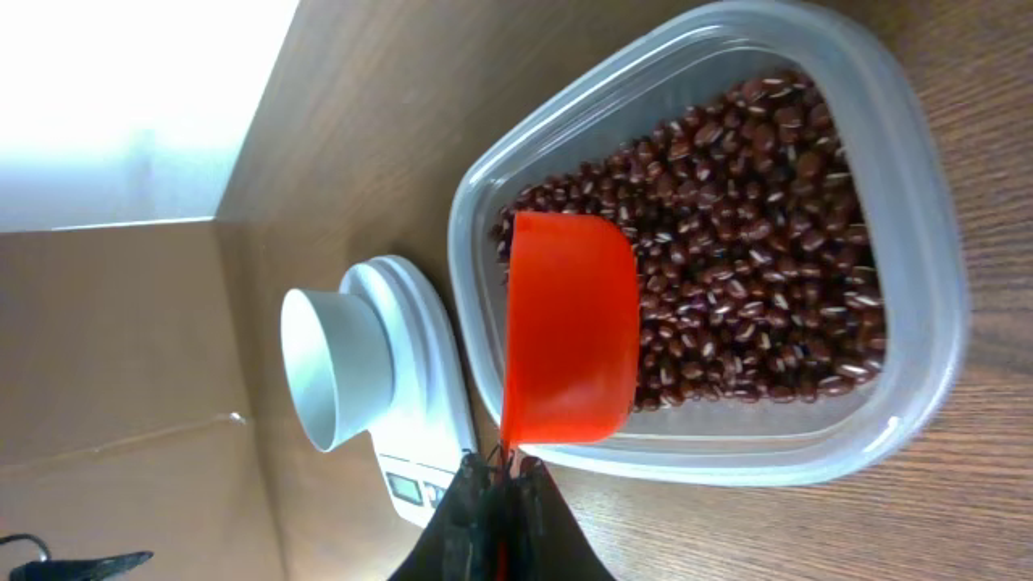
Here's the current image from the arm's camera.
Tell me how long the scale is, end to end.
About 22.3 cm

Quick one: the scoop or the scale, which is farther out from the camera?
The scale

